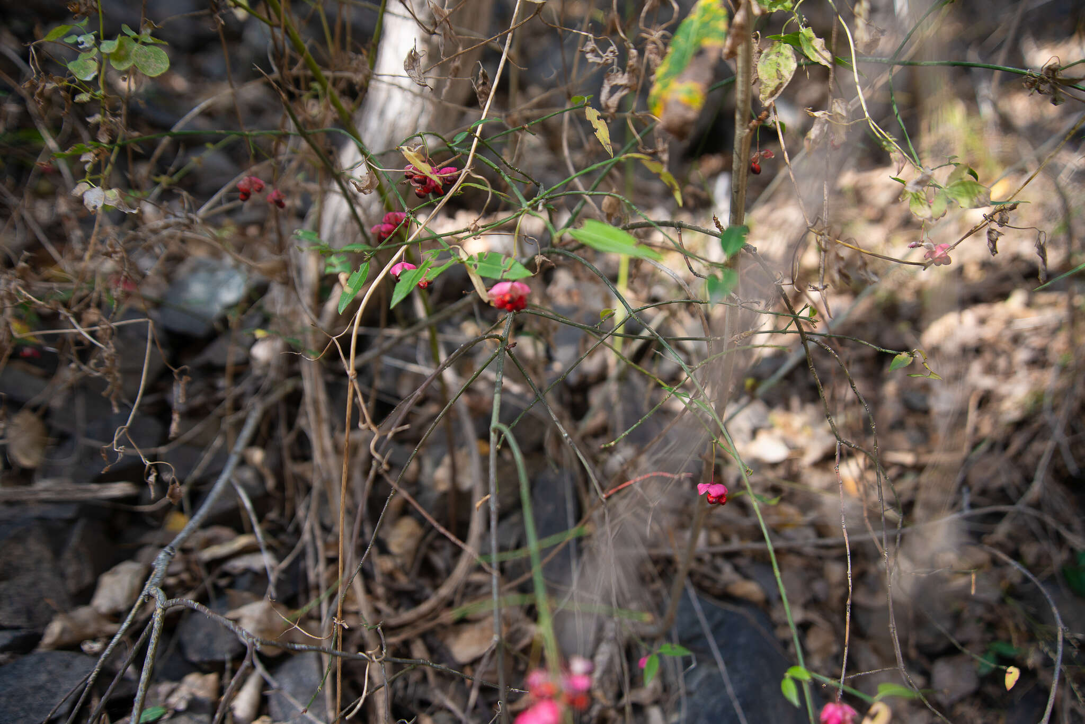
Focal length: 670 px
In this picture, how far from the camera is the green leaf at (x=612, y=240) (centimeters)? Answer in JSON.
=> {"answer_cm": 36.6}
